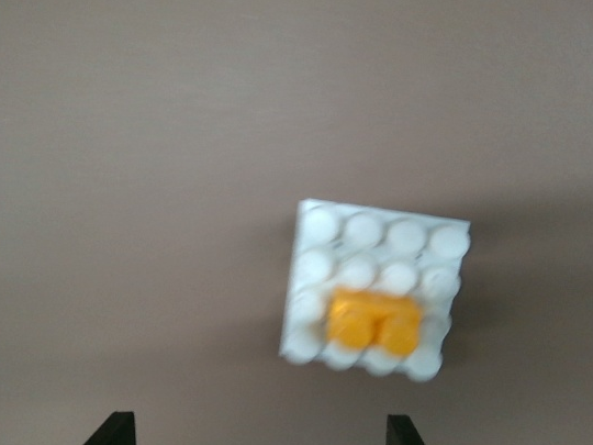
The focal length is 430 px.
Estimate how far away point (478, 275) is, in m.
0.333
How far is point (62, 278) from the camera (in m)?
0.354
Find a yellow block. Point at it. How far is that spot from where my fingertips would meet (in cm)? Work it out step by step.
Where the fingertips would meet: pixel (263, 422), depth ≈ 16.4 cm
Yellow block: pixel (375, 322), depth ≈ 29.6 cm
Forward = object depth − fingertip depth = 29.6 − 16.4 = 13.2 cm
Right of the fingertips ≈ 6.9 cm
Down from the fingertips ≈ -2.0 cm
Straight-line distance = √(forward² + right² + down²) = √(13.2² + 6.9² + (-2.0)²) = 15.0 cm
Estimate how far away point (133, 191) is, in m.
0.333
